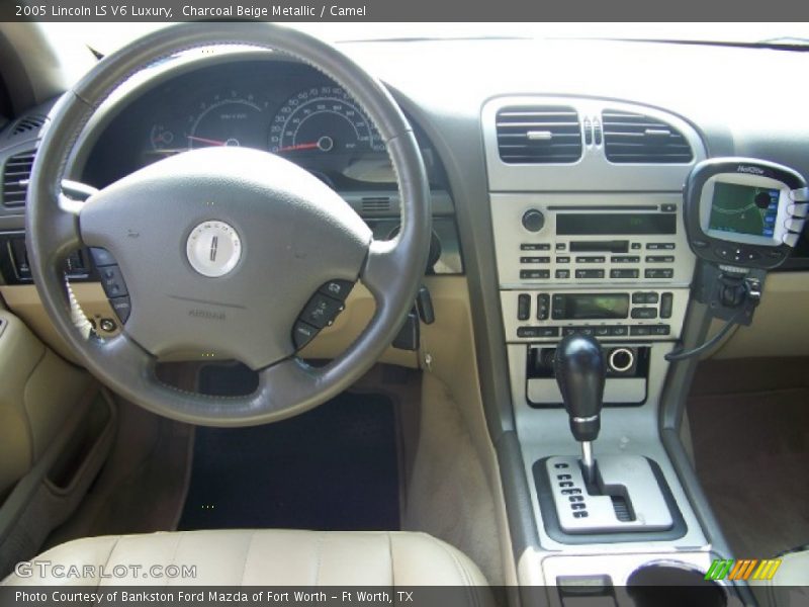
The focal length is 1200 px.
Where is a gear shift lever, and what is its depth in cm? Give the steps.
Location: (581, 391)
Edge pixels: (576, 335), (591, 482)
Apparent size = sqrt((591 - 576)**2 + (482 - 335)**2) = 148 px
Real size ~ 16.6 cm
Distance from the camera = focal length * real size / apparent size = 1200 * 16.6 / 148 = 134.6 cm
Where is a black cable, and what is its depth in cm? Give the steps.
Location: (722, 331)
Edge pixels: (669, 361), (757, 293)
Apparent size = sqrt((757 - 669)**2 + (361 - 293)**2) = 111 px
Real size ~ 13.1 cm
Distance from the camera = focal length * real size / apparent size = 1200 * 13.1 / 111 = 141.6 cm
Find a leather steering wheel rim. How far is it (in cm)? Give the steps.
Location: (290, 371)
Edge pixels: (32, 183), (418, 286)
Apparent size = sqrt((418 - 32)**2 + (286 - 183)**2) = 400 px
Real size ~ 40.3 cm
Distance from the camera = focal length * real size / apparent size = 1200 * 40.3 / 400 = 120.9 cm
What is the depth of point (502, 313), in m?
1.454
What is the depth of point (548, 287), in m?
1.437
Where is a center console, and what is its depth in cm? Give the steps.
Location: (595, 331)
Edge pixels: (578, 100), (615, 602)
Apparent size = sqrt((615 - 578)**2 + (602 - 100)**2) = 503 px
Real size ~ 59.5 cm
Distance from the camera = focal length * real size / apparent size = 1200 * 59.5 / 503 = 141.9 cm
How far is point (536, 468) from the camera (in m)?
1.425
